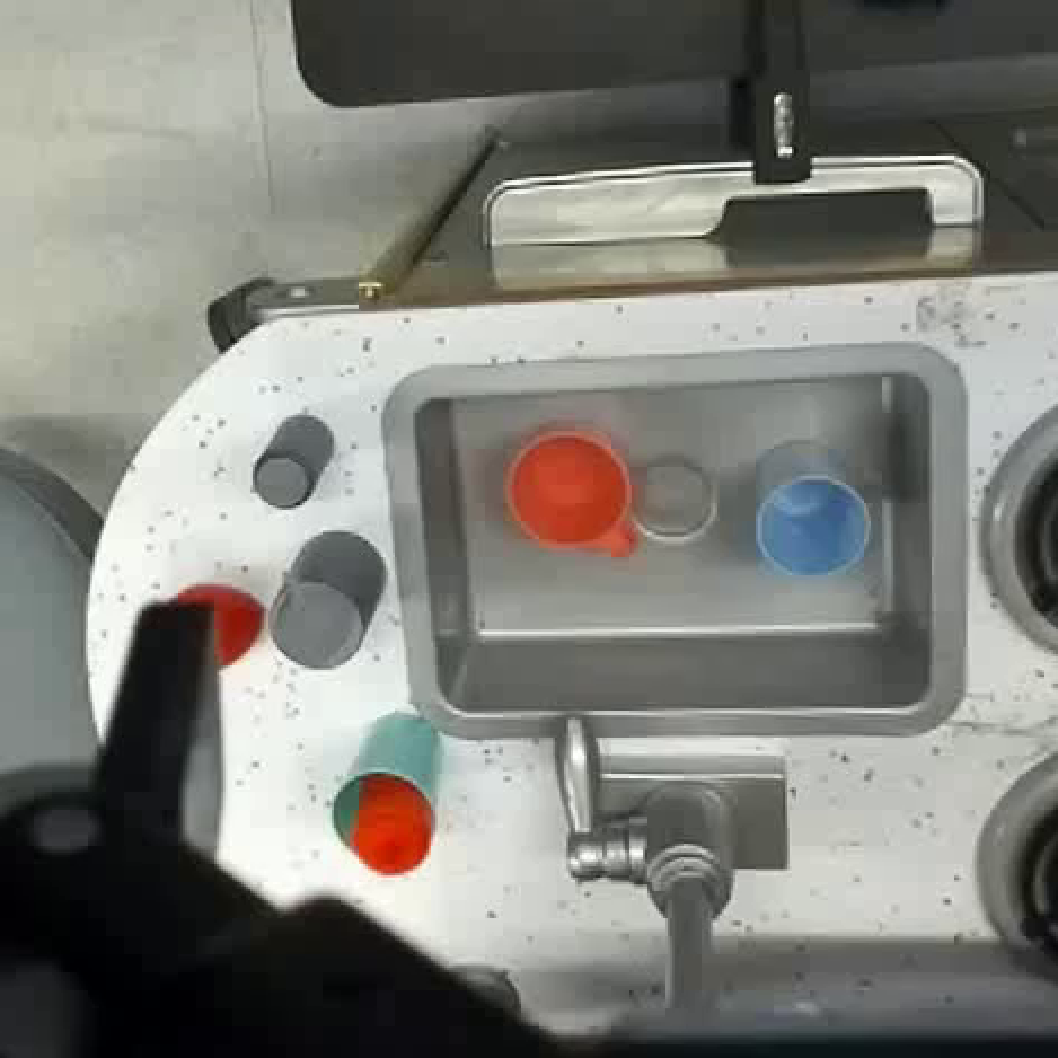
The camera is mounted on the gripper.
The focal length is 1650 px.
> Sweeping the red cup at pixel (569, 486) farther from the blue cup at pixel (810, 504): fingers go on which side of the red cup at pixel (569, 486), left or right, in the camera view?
Right
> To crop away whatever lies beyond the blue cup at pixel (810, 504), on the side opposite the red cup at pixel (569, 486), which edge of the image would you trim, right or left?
Right
